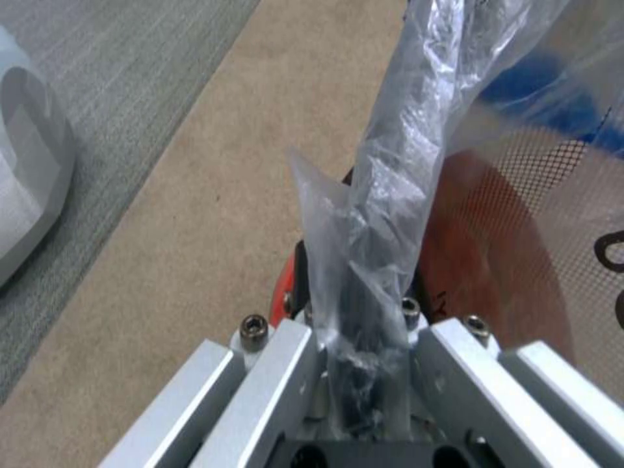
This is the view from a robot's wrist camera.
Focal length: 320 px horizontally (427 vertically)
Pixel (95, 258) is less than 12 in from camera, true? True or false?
false
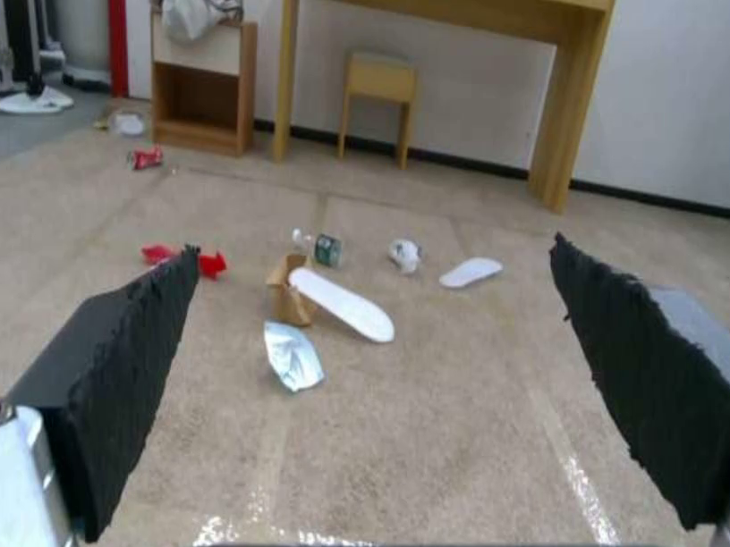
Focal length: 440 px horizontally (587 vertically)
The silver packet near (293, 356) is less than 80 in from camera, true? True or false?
true
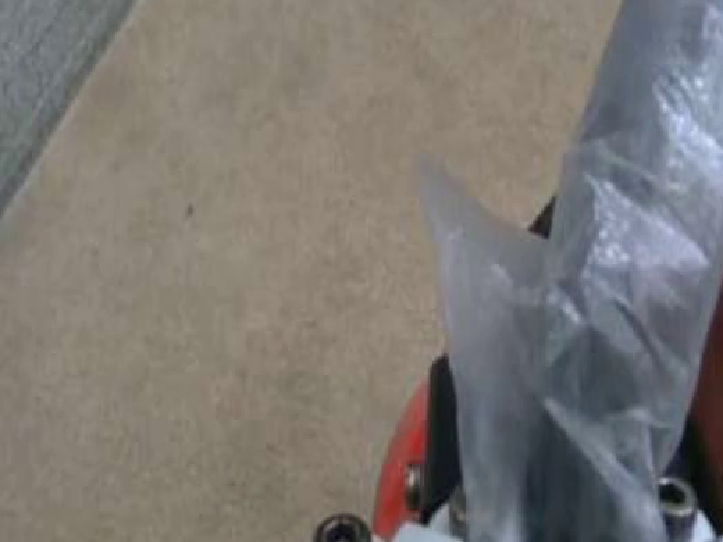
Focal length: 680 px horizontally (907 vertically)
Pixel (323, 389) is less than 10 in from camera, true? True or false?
false
